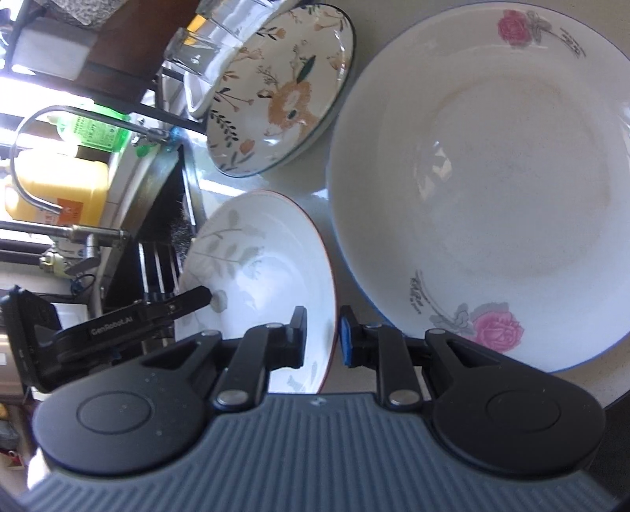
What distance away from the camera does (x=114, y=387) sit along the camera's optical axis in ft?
0.162

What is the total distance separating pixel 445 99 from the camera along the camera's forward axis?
0.154m

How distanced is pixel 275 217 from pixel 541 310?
0.165 meters

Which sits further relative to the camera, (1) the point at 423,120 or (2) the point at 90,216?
(2) the point at 90,216

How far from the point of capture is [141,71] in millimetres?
289

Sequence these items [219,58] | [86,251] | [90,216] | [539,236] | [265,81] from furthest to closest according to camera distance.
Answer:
[90,216]
[86,251]
[219,58]
[265,81]
[539,236]

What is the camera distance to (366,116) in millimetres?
164

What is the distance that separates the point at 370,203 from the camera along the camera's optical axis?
6.41 inches

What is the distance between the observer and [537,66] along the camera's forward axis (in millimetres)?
112

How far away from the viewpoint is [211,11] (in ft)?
0.801

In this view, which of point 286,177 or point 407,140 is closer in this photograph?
point 407,140

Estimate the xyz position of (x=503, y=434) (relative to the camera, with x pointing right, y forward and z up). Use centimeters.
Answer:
(3.5, 3.8, -3.6)

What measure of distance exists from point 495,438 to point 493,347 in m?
0.092

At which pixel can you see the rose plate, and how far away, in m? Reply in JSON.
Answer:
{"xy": [492, 177], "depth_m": 0.138}

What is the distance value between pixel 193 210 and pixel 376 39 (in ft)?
0.920

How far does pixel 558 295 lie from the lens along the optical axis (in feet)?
0.348

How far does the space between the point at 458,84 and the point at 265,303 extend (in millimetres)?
197

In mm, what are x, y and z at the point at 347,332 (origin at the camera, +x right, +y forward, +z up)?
(11, 106, -33)
